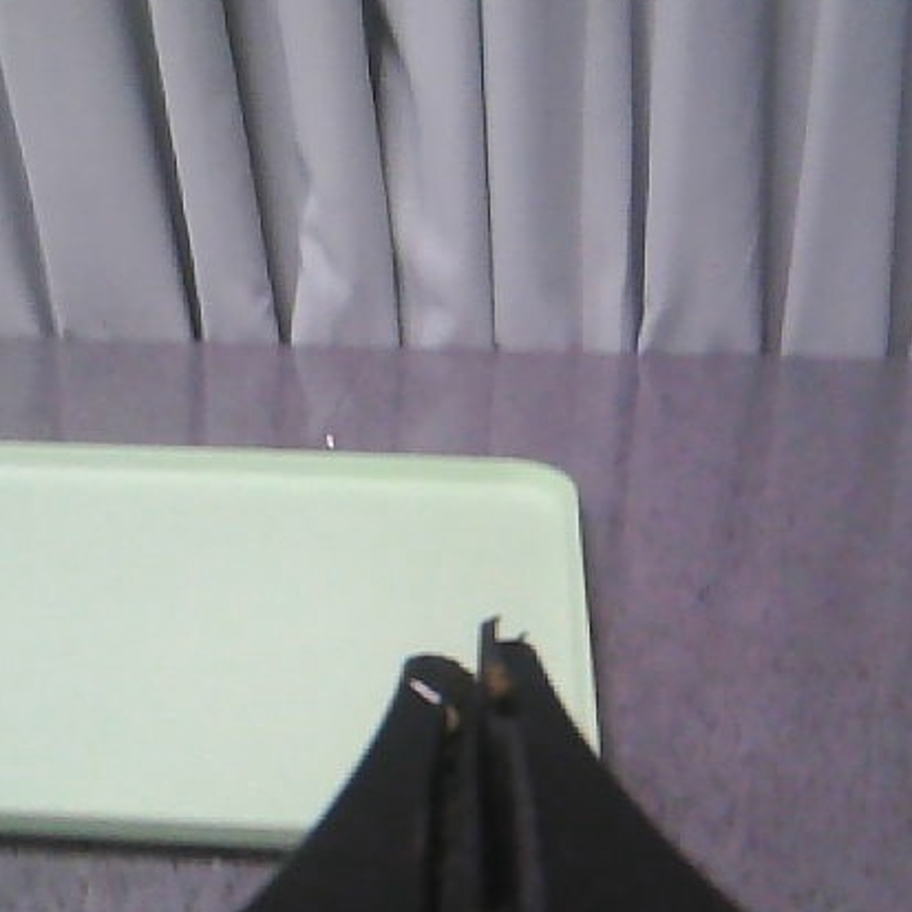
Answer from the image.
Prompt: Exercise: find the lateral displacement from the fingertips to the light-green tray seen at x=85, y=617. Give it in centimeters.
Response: left by 14.3 cm

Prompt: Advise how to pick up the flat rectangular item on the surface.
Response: Grip it by the rim and keep it level.

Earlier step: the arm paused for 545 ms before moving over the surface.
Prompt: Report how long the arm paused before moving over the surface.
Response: 545 ms

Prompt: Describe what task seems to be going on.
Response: The gripper is closed above an empty tray, but the exact task isn't clear.

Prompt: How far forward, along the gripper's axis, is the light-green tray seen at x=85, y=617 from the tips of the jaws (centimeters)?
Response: about 26.2 cm

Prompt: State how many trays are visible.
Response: There is one tray.

